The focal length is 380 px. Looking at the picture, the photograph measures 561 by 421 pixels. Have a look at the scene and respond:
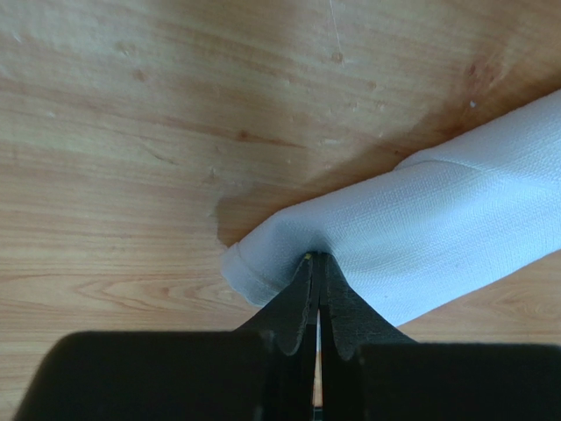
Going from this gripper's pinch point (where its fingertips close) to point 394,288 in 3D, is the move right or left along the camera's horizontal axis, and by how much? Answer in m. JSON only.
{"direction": "right", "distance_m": 0.033}

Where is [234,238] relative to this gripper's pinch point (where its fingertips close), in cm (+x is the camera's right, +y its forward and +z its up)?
(-3.2, -0.7, 1.0)

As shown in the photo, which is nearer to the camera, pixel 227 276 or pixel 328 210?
pixel 328 210

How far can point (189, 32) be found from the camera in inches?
3.42

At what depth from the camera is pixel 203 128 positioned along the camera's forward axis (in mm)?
106

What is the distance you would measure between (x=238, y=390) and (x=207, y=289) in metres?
0.136

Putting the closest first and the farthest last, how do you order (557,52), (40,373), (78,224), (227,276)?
(40,373), (557,52), (78,224), (227,276)

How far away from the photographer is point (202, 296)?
0.166m

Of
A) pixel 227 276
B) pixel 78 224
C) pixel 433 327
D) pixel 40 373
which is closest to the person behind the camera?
pixel 40 373

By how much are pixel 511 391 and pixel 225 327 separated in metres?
0.174

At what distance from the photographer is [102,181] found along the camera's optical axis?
0.375ft

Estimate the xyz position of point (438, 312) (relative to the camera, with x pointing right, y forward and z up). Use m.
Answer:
(0.097, 0.221, -0.063)

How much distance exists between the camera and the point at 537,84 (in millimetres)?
108

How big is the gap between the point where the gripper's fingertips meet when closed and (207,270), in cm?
4.4

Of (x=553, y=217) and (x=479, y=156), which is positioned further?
(x=553, y=217)

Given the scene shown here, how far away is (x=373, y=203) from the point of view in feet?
0.402

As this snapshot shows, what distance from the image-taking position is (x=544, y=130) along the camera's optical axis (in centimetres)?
10.4

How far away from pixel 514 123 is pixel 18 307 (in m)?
0.186

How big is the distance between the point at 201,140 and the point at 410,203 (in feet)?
0.223

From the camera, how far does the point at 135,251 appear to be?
0.455ft

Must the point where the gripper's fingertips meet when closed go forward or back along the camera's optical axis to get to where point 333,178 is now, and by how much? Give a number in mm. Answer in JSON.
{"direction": "back", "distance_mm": 22}

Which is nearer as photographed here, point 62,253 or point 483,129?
point 483,129

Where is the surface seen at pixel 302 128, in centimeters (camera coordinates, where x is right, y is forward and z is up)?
(0.7, 11.0, 2.4)

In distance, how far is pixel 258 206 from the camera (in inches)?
5.14

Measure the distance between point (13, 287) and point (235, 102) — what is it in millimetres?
108

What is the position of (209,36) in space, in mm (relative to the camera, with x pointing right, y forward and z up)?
(-16, 88, 39)

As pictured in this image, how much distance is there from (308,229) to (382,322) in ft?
0.173
